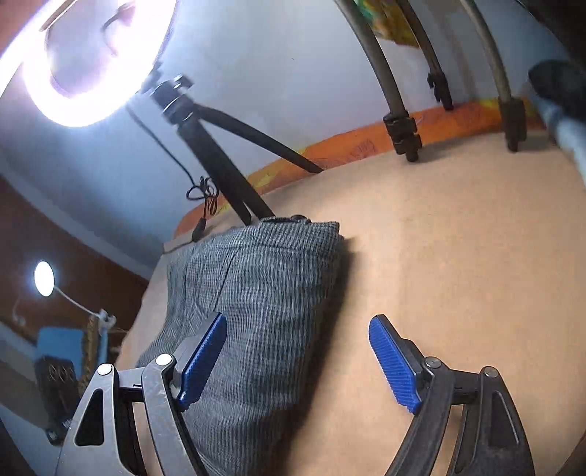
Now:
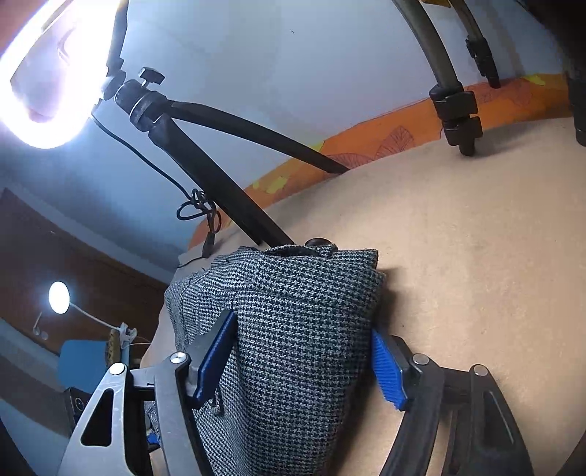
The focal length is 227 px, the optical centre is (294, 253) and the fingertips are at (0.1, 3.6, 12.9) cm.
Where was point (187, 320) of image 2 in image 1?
[188, 281]
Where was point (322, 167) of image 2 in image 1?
[303, 167]
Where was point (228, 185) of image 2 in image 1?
[234, 174]
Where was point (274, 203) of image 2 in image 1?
[262, 194]
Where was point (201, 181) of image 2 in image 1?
[210, 170]
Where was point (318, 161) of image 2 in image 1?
[300, 162]
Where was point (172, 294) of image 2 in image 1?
[174, 261]
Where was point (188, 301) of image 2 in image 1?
[193, 263]
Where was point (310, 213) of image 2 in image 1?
[290, 202]
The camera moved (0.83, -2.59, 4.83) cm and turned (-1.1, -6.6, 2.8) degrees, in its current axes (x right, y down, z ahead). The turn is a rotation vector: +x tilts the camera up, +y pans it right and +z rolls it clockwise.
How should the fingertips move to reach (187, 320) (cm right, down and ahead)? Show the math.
In image 1: (188, 281)
Lens distortion: too large to triangulate
Estimated depth ~ 15.7 cm
Right of the camera ~ -8.4 cm
Down from the camera ~ 5.2 cm
Offset = (right, down, depth) - fingertips = (-8.4, 5.2, 15.7) - (0.1, 3.6, 12.9) = (-8.5, 1.6, 2.8) cm
Would closing now pinch that exact spot? no
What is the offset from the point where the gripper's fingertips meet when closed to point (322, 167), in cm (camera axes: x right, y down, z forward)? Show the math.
In image 1: (303, 167)
Lens distortion: small
Without the rotation = (303, 167) rotated by (1.1, 6.6, -2.8) degrees = (325, 160)
Disparity in y = 160 - 167 = -7 px, too small to triangulate
Estimated depth ~ 17.8 cm
Right of the camera ~ 2.3 cm
Down from the camera ~ -7.2 cm
Offset = (right, down, depth) - fingertips = (2.3, -7.2, 17.8) - (0.1, 3.6, 12.9) = (2.2, -10.8, 4.9) cm
Would closing now pinch that exact spot? no
